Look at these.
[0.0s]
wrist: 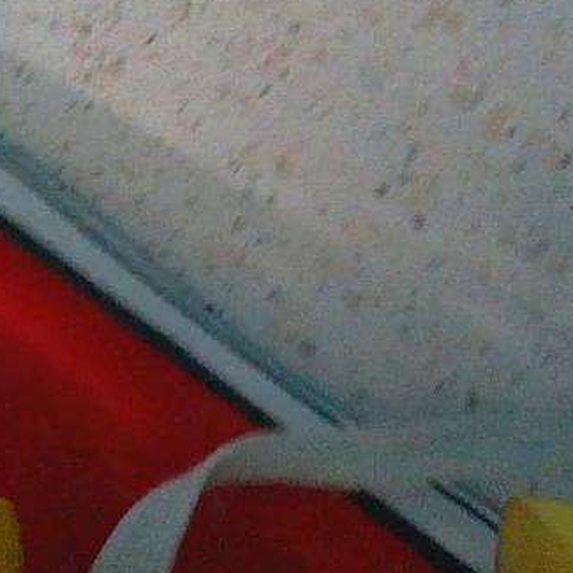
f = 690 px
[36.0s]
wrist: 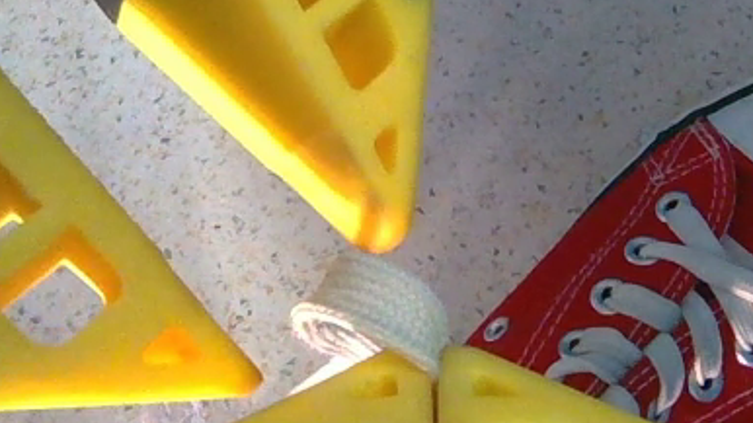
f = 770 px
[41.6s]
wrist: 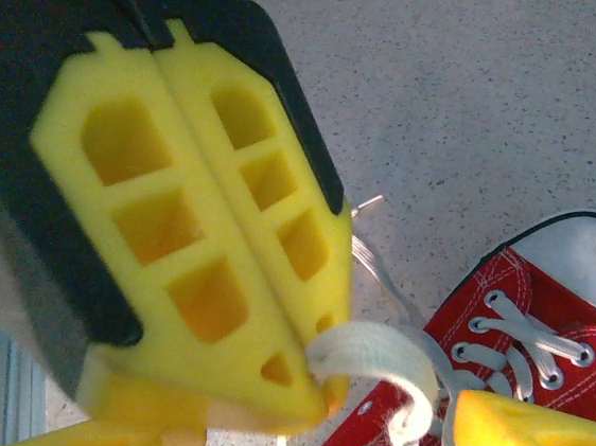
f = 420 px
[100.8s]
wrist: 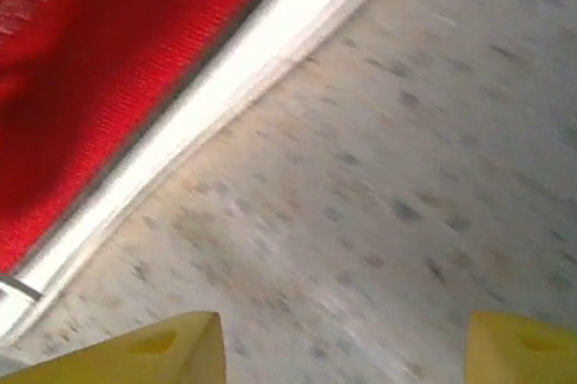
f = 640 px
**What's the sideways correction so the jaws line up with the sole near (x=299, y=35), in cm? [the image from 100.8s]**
0.8 left

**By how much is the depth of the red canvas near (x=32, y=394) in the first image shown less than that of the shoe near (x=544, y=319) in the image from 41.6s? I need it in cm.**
6.3

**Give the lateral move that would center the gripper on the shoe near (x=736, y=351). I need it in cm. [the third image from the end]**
7.5 right

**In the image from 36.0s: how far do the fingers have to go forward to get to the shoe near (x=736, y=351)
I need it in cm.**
7.3

